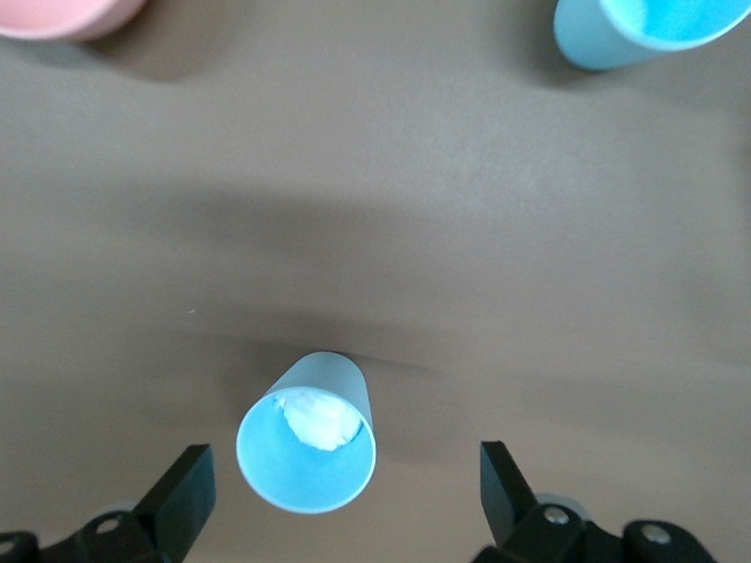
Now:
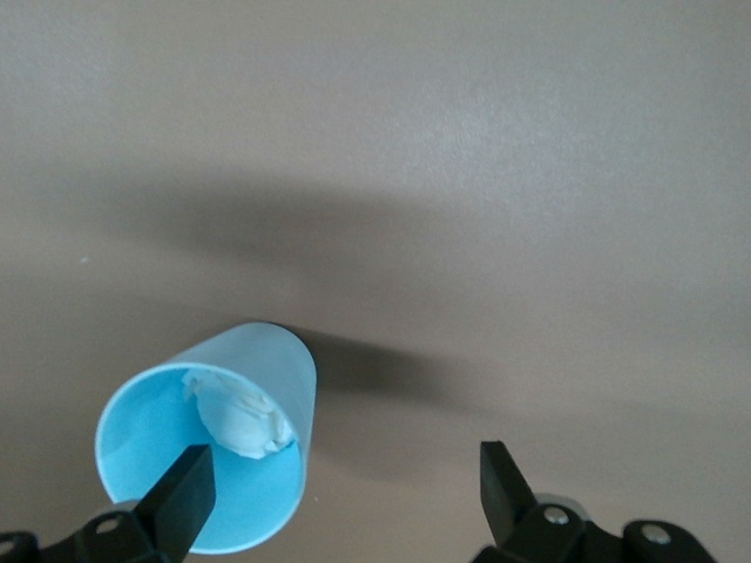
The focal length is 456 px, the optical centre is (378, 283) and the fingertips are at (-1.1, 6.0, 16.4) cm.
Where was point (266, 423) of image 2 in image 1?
[337, 423]
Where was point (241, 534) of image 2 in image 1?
[322, 500]
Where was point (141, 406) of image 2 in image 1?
[256, 421]
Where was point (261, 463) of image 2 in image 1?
[333, 454]
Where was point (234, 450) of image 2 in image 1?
[313, 445]
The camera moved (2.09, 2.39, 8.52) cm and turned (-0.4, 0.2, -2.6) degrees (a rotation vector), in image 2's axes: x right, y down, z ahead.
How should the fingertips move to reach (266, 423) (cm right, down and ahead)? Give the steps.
Same point in image 1: (337, 423)
Lens distortion: small
Corrected for the turn = (337, 423) rotated by (0.4, -0.2, 2.6) degrees = (329, 418)
Parallax in x = 329 − 266 = 63 px
Pixels from centre = 329 − 378 = -49 px
Depth = (focal length × move right − pixels from centre × move ahead) / parallax = (456 × 2.09 − (-49) × 8.52) / 63 = (953.04 − (-417.48)) / 63 = 1370.52 / 63 = 21.8 cm
Right of the camera = (x − centre x) × depth / focal length = (266 − 378) × 21.8 / 456 = -5.4 cm
Down from the camera = (y − centre y) × depth / focal length = (423 − 283) × 21.8 / 456 = 6.7 cm
From the fingertips = (right, down, depth) − fingertips = (-5.4, 6.7, 21.8) − (-1.1, 6.0, 16.4) = (-4.3, 0.7, 5.4) cm
Between the fingers? no
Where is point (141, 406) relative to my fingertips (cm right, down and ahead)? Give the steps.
Same point in image 1: (256, 421)
Lens distortion: small
Corrected for the turn = (256, 421) rotated by (0.4, -0.2, 2.6) degrees = (248, 412)
Parallax in x = 248 − 141 = 107 px
Pixels from centre = 248 − 378 = -130 px
Depth = (focal length × move right − pixels from centre × move ahead) / parallax = (456 × 2.09 − (-130) × 8.52) / 107 = (953.04 − (-1107.6)) / 107 = 2060.64 / 107 = 19.3 cm
Right of the camera = (x − centre x) × depth / focal length = (141 − 378) × 19.3 / 456 = -10.0 cm
Down from the camera = (y − centre y) × depth / focal length = (406 − 283) × 19.3 / 456 = 5.2 cm
From the fingertips = (right, down, depth) − fingertips = (-10.0, 5.2, 19.3) − (-1.1, 6.0, 16.4) = (-8.9, -0.8, 2.9) cm
Between the fingers? no
